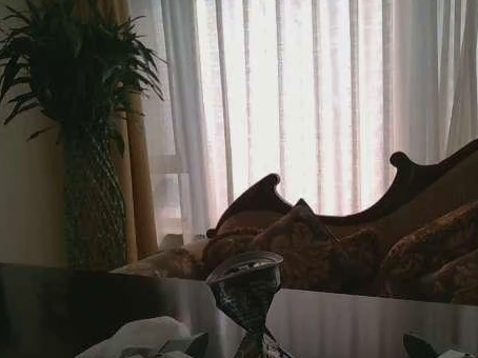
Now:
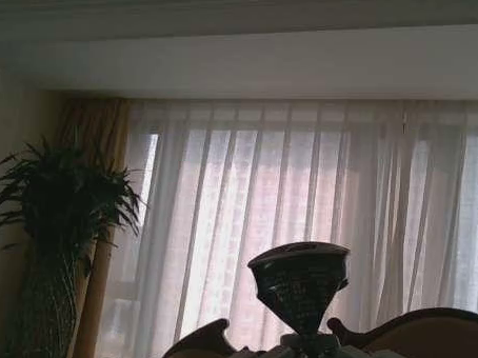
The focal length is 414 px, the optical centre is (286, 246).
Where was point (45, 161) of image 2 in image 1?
[37, 26]
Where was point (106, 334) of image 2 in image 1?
[162, 210]
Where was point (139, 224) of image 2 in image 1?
[162, 86]
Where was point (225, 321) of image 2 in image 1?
[276, 176]
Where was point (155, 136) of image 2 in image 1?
out of view
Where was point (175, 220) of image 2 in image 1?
[201, 75]
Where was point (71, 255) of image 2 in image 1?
[98, 133]
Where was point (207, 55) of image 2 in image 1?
out of view
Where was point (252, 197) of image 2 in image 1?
[281, 27]
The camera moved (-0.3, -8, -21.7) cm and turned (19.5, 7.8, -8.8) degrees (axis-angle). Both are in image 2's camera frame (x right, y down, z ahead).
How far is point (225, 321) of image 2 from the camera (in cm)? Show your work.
Match in image 1: (276, 176)
Lens distortion: small
With the camera's turn undone = (276, 176) rotated by (-19.5, -7.8, 8.8) degrees = (219, 313)
Disparity in y = 313 − 321 = -8 px, too small to triangulate
Depth by eye ≈ 204.5 cm
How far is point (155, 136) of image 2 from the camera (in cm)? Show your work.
Match in image 1: out of view, so can't triangulate
Depth by eye ≈ 300.0 cm
